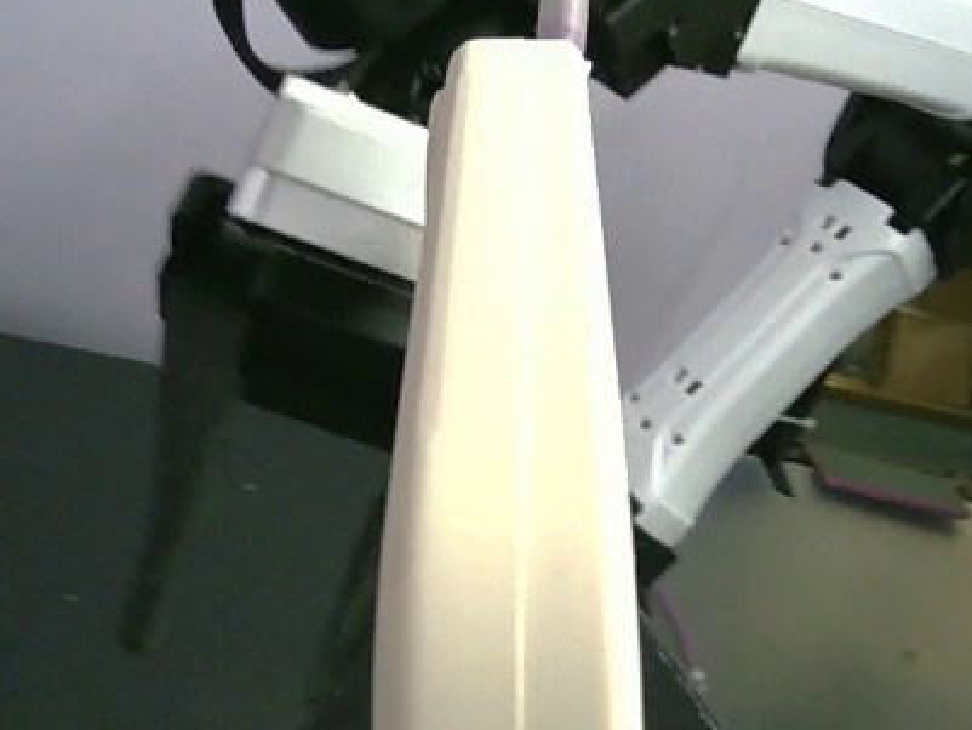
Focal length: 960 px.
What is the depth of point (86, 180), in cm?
70.4
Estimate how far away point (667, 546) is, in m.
0.468
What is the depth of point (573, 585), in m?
0.060
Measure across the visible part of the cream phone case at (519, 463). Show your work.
Physical span ~ 1.6 cm
Opposite edges: (393, 463), (624, 463)
Apparent span = 624 - 393 = 231 px
